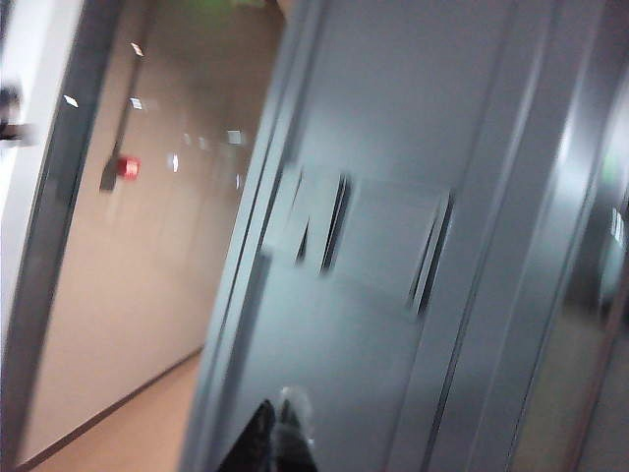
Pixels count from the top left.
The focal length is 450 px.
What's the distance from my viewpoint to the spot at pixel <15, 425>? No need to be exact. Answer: The depth at the spot at pixel <15, 425> is 148 cm.
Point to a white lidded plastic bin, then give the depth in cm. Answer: The camera can't see the white lidded plastic bin from here.
